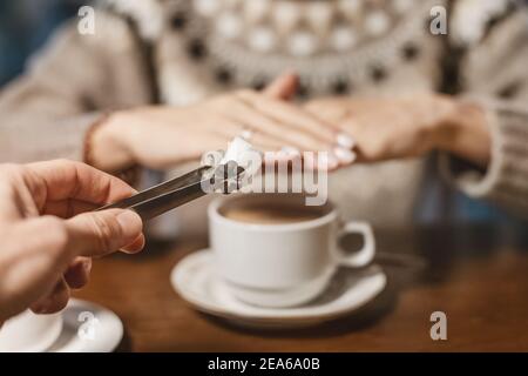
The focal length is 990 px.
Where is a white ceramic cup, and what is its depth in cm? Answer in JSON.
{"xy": [282, 252], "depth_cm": 64.8}
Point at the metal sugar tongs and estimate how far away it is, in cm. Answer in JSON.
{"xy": [182, 189], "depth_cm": 51.6}
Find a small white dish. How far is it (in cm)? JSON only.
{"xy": [304, 315], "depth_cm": 63.9}
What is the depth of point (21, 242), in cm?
46.4
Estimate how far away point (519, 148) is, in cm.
84.0
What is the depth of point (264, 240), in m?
0.645
